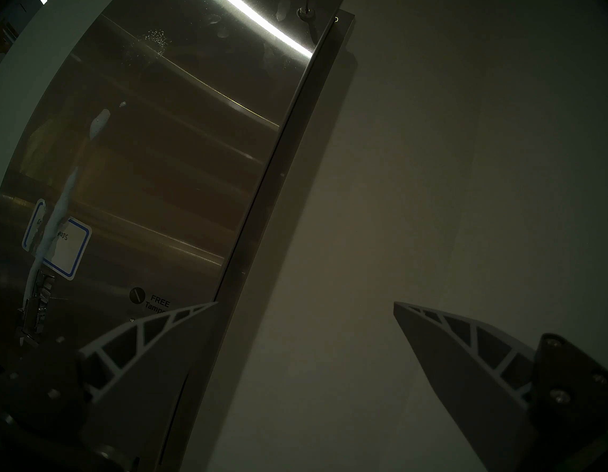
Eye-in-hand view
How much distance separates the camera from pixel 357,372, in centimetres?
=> Close to 30.3 centimetres.
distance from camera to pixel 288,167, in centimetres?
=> 31.9 centimetres from the camera.
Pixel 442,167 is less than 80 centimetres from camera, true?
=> yes
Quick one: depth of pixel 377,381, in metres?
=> Pixel 377,381 sits about 0.304 metres away.
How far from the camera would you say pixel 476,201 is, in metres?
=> Roughly 0.340 metres from the viewpoint.
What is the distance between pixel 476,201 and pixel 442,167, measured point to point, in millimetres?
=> They're about 67 millimetres apart.
